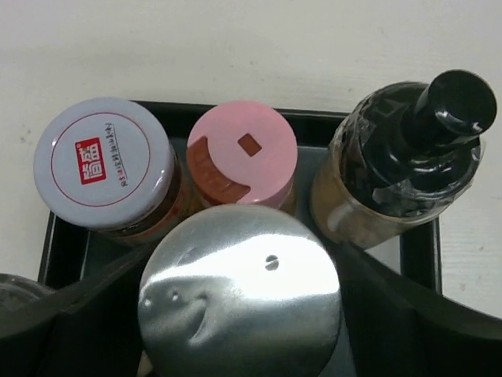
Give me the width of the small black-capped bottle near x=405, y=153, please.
2.2in
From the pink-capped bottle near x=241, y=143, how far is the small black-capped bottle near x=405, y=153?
2.6in
